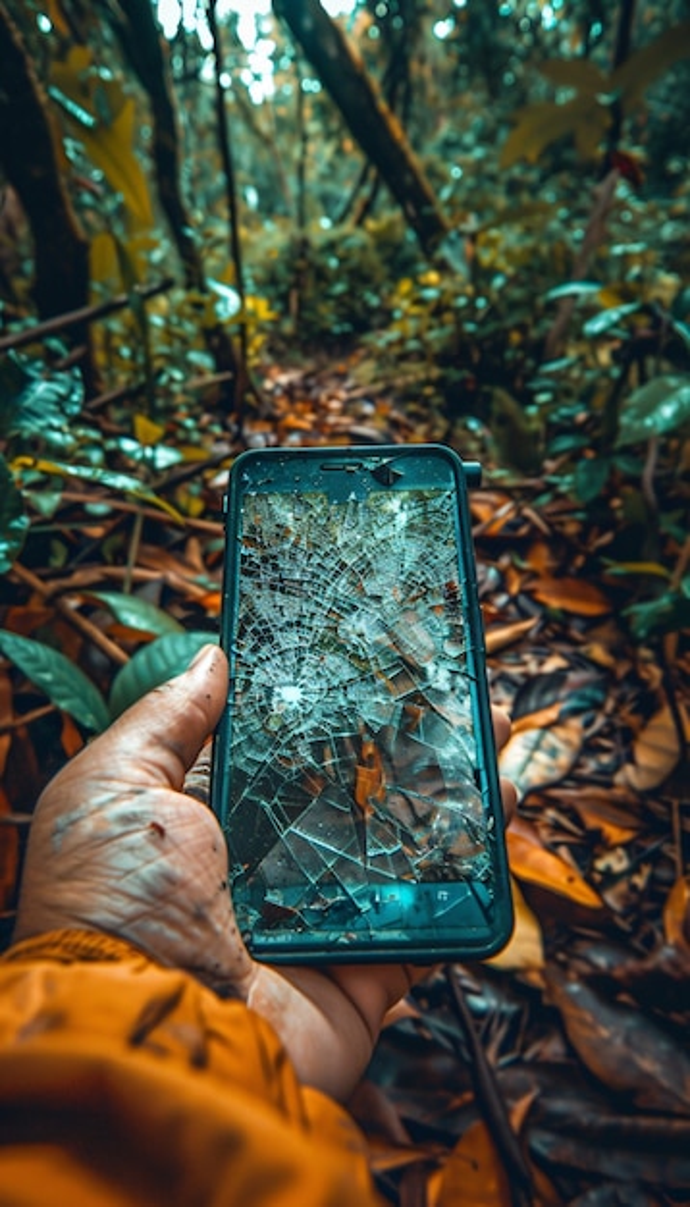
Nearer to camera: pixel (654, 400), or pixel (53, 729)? pixel (53, 729)
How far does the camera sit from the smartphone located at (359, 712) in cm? 21.6 centimetres
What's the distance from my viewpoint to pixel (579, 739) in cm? 29.8 centimetres
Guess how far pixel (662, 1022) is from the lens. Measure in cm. 23.3 centimetres
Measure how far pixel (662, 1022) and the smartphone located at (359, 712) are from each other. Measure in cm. 13.5 centimetres
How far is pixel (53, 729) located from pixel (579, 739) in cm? 19.5 centimetres
